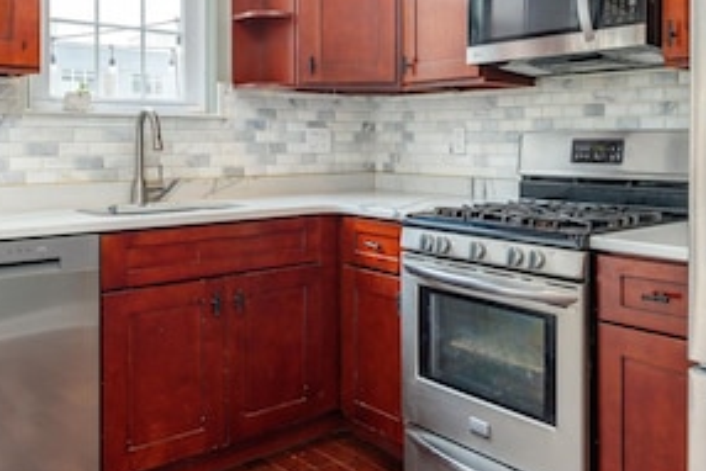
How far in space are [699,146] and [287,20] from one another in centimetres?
232

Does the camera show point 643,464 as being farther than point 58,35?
No

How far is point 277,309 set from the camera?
304cm

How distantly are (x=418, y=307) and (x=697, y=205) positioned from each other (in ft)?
4.21

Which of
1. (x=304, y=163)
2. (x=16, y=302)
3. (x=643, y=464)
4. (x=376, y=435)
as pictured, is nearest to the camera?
(x=643, y=464)

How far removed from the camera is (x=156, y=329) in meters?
2.79

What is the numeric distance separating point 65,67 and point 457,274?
190 cm

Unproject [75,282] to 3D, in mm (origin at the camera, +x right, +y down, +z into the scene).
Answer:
(-832, 127, 2608)

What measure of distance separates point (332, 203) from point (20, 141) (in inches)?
46.1

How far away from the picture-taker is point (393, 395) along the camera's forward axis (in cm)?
291

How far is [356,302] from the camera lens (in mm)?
3074

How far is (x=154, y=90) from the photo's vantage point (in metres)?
3.53

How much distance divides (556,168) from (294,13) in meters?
1.33

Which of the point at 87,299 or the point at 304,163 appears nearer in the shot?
the point at 87,299

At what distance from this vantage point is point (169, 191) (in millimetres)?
3411

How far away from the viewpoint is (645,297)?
6.28ft

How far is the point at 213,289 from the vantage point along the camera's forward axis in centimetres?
288

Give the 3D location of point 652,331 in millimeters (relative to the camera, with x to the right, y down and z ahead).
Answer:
(776, 250, 1907)

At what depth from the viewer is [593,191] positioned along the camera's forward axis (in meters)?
2.77

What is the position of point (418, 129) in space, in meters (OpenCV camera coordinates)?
(0.33, -0.53, 3.74)

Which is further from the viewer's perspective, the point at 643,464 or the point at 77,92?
the point at 77,92

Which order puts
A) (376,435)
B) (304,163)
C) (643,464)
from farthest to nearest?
(304,163)
(376,435)
(643,464)

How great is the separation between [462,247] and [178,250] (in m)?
1.00
